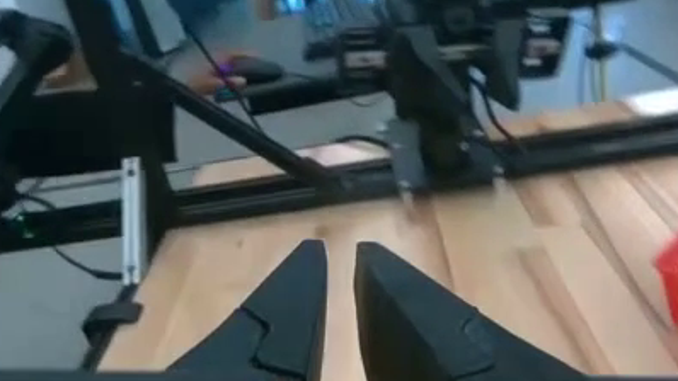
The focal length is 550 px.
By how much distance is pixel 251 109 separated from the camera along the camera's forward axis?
99.6 centimetres

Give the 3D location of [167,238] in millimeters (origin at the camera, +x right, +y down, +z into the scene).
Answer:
(-216, 61, 684)

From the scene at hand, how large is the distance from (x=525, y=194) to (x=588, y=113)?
8.34 inches

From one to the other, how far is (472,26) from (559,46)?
73 millimetres

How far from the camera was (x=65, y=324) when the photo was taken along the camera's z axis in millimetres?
600

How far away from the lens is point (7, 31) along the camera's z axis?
744 millimetres

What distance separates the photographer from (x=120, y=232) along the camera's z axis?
0.710 metres

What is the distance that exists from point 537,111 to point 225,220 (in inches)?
17.99

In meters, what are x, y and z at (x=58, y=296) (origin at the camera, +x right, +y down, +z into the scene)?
(-0.341, 0.129, 0.653)

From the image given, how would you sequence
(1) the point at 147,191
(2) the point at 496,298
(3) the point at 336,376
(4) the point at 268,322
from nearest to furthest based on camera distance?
(3) the point at 336,376
(4) the point at 268,322
(2) the point at 496,298
(1) the point at 147,191

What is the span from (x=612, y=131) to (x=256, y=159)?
47.5 cm

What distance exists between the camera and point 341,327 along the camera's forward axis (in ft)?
0.229

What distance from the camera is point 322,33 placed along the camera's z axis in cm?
110.3

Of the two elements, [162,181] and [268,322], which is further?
[162,181]

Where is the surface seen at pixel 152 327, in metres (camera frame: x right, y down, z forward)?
(-0.185, 0.135, 0.540)

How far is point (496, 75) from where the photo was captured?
415 mm

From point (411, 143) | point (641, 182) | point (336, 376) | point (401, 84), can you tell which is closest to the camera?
point (336, 376)

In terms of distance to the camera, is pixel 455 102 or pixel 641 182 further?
pixel 641 182

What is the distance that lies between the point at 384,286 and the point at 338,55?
37.1 centimetres

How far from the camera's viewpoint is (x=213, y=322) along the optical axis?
533 mm

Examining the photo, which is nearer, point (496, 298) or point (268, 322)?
point (268, 322)

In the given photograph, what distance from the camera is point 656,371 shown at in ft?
1.336

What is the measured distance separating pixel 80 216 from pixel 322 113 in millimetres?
437
